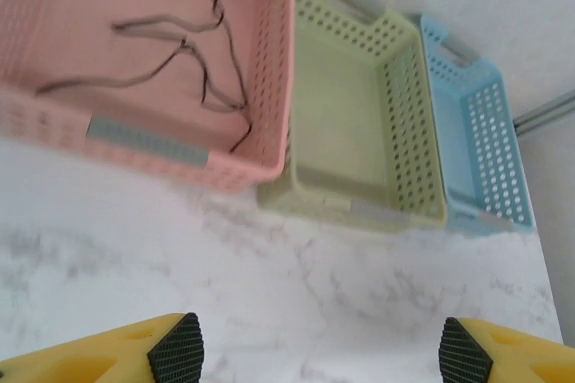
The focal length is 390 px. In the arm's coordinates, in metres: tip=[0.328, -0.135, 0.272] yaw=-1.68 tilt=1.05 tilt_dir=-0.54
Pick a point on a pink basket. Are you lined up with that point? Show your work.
Pink basket: pixel (50, 6)
Going straight down, the gripper lands at: (118, 359)
Gap right in the image ~ -0.112 m
Gap up in the image ~ 0.280 m
Image right, in the arm's axes = (cos(yaw), sin(yaw)) = (cos(-1.68), sin(-1.68)) = (-0.109, -0.994)
Image up, in the arm's axes = (-sin(yaw), cos(yaw)) = (0.994, -0.109)
Move = gap right * image right + gap up * image up = -0.112 * (-0.109, -0.994) + 0.280 * (0.994, -0.109) = (0.291, 0.081) m
New position = tip + move = (0.328, -0.135) + (0.291, 0.081) = (0.619, -0.054) m
Distance to move = sqrt(0.291**2 + 0.081**2) = 0.302 m
Lined up (within 0.02 m)? 0.302 >= 0.02, so no
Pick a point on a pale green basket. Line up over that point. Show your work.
Pale green basket: pixel (363, 161)
Going straight down, the gripper lands at: (118, 359)
Gap right in the image ~ 0.244 m
Gap up in the image ~ 0.253 m
Image right, in the arm's axes = (cos(yaw), sin(yaw)) = (cos(-1.68), sin(-1.68)) = (-0.109, -0.994)
Image up, in the arm's axes = (-sin(yaw), cos(yaw)) = (0.994, -0.109)
Move = gap right * image right + gap up * image up = 0.244 * (-0.109, -0.994) + 0.253 * (0.994, -0.109) = (0.225, -0.270) m
New position = tip + move = (0.328, -0.135) + (0.225, -0.270) = (0.553, -0.405) m
Distance to move = sqrt(0.225**2 + (-0.270)**2) = 0.351 m
Already lined up (within 0.02 m)? 0.351 >= 0.02, so no
